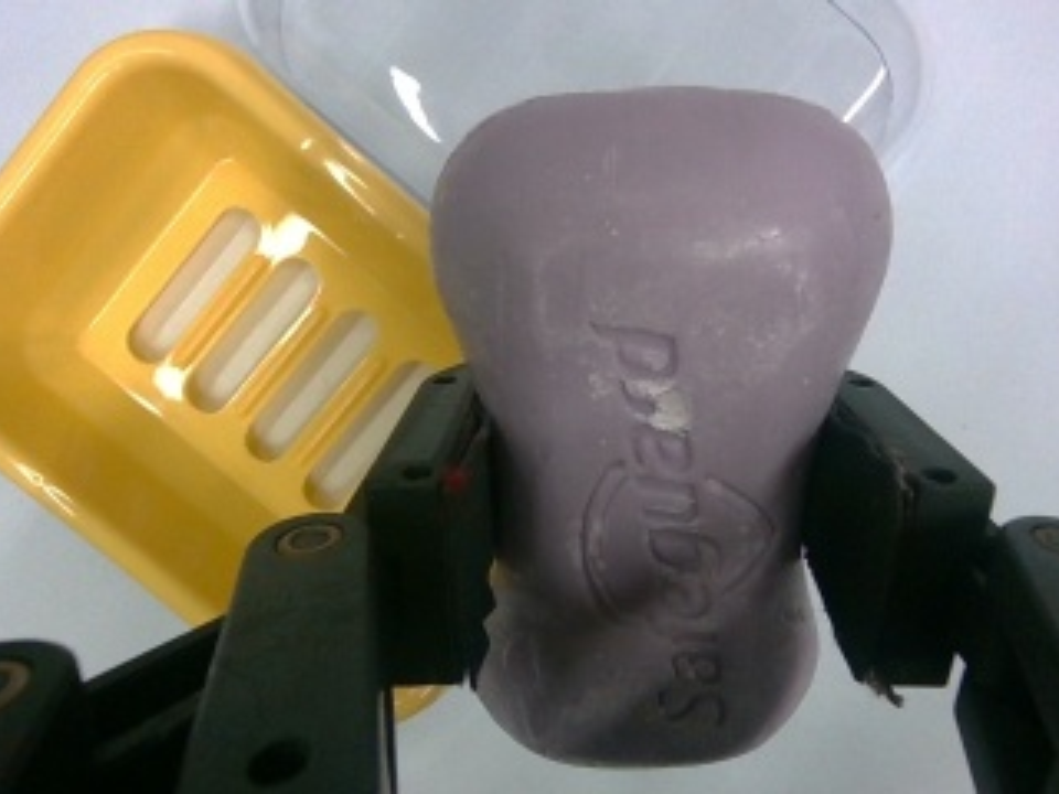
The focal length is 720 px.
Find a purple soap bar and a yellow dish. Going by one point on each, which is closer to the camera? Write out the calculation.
Purple soap bar: pixel (663, 216), depth: about 6.7 cm
Yellow dish: pixel (177, 335), depth: about 16.4 cm
Compare the depths: 6.7 < 16.4
Closer: purple soap bar
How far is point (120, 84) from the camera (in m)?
0.134
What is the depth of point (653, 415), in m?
0.071
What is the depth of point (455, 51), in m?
0.168
